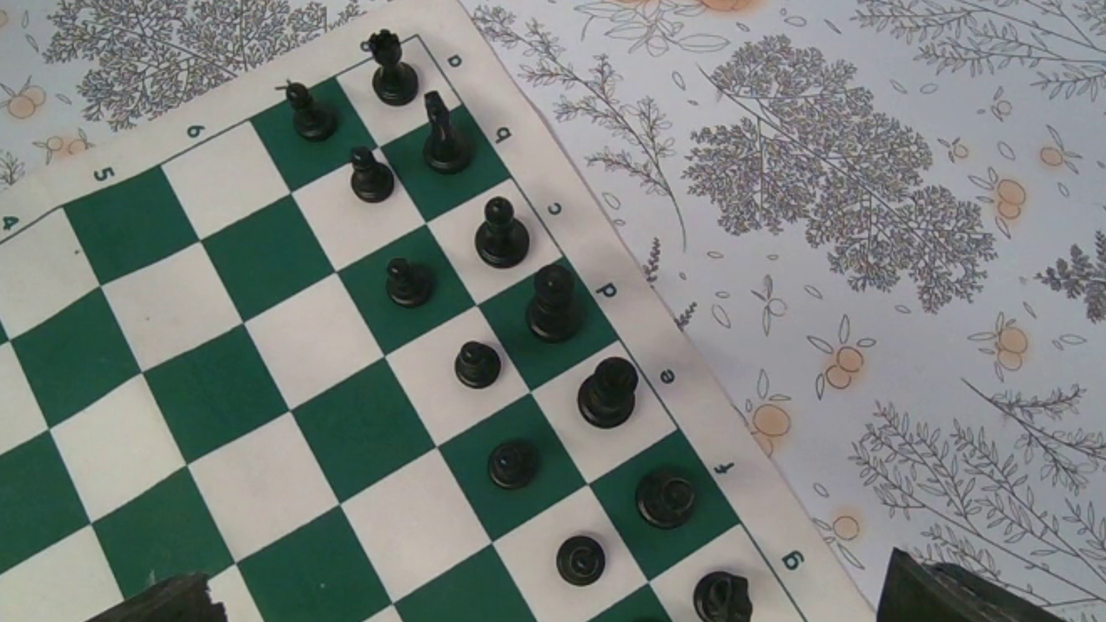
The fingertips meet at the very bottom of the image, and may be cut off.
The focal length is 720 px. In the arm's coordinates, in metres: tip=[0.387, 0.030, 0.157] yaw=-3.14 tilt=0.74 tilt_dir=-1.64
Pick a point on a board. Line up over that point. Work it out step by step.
Board: at (151, 401)
Where the gripper would land: (546, 592)
Gap right in the image ≈ -0.136 m
Gap up in the image ≈ 0.063 m
Image right, in the arm's axes = (cos(yaw), sin(yaw)) = (cos(-3.14), sin(-3.14)) = (-1.000, -0.002)
Image up, in the arm's axes = (-sin(yaw), cos(yaw)) = (0.002, -1.000)
Move = gap right × image right + gap up × image up = -0.136 × (-1.000, -0.002) + 0.063 × (0.002, -1.000) = (0.136, -0.063) m
New position = tip + move = (0.387, 0.030) + (0.136, -0.063) = (0.523, -0.033) m
Length of the move = √(0.136² + (-0.063)²) = 0.150 m
Lined up already (within 0.02 m)? 0.150 ≥ 0.02, so no
